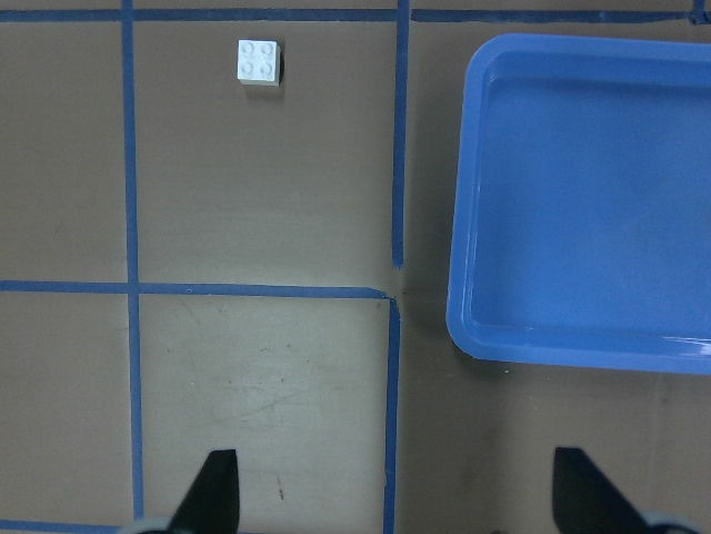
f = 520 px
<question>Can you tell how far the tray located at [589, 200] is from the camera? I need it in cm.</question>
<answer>The camera is 45.0 centimetres from the tray located at [589, 200].</answer>
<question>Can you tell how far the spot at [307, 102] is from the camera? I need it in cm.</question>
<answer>Somewhere near 45.3 centimetres.</answer>
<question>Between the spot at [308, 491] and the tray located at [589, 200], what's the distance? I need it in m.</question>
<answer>Around 0.370 metres, point to point.</answer>
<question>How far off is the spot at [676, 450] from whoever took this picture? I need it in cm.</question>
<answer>The depth is 47.0 centimetres.</answer>
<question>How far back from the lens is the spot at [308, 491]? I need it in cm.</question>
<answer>I'd estimate 49.0 centimetres.</answer>
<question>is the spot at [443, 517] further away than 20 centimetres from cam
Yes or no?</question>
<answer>Yes.</answer>
